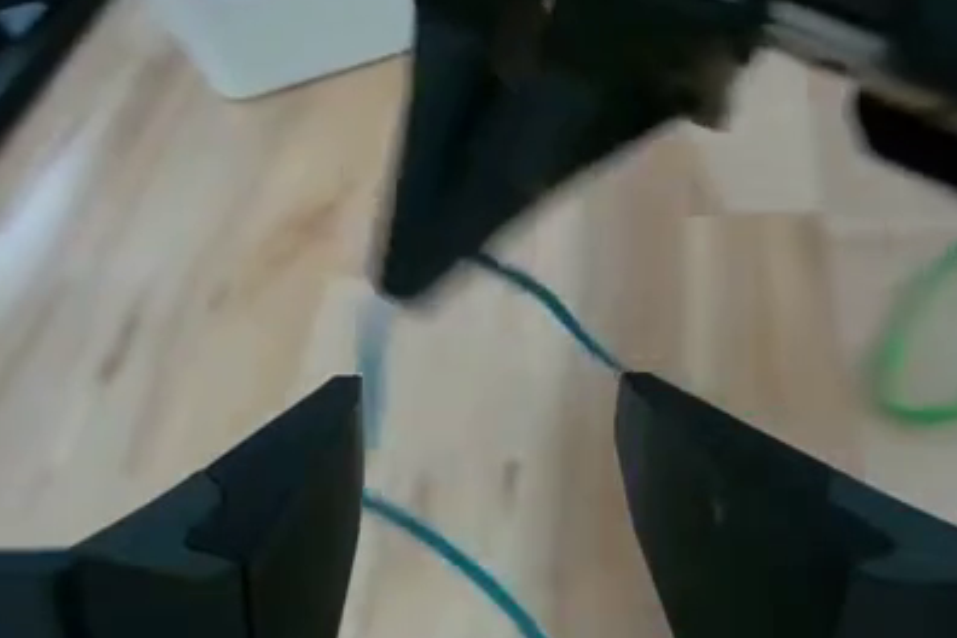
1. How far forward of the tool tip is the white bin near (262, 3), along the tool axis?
280 mm
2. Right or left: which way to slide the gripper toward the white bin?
left
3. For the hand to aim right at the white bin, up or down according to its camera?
up
